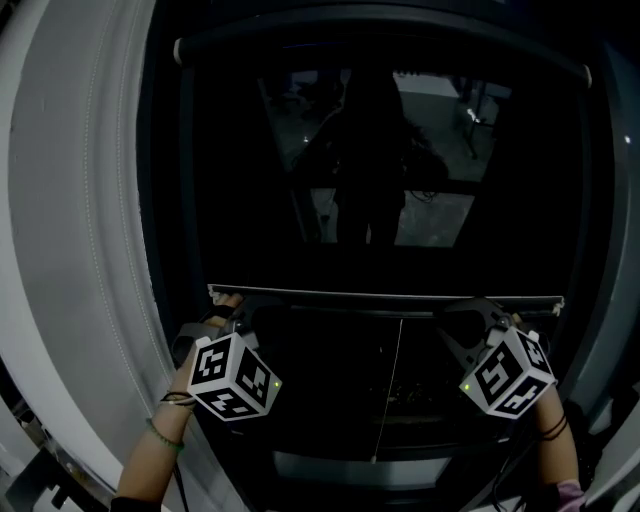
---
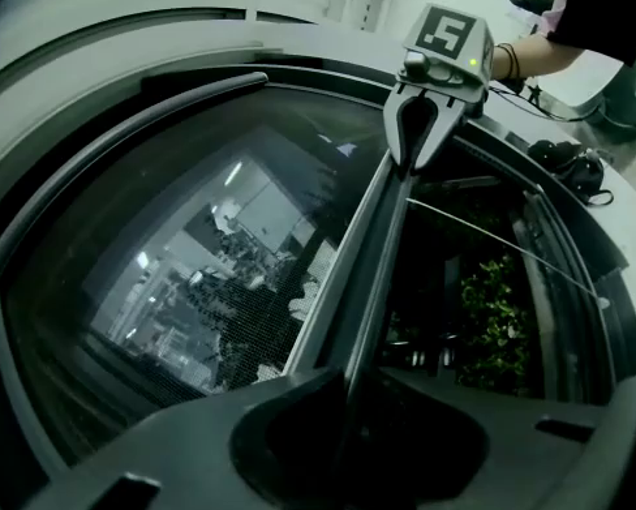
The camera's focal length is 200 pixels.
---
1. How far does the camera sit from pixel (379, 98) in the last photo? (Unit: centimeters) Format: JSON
{"estimate_cm": 38.2}
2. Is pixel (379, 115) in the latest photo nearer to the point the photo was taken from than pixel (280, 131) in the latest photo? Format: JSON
{"estimate": false}
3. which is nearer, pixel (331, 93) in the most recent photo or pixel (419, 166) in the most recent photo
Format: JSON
{"estimate": "pixel (419, 166) in the most recent photo"}
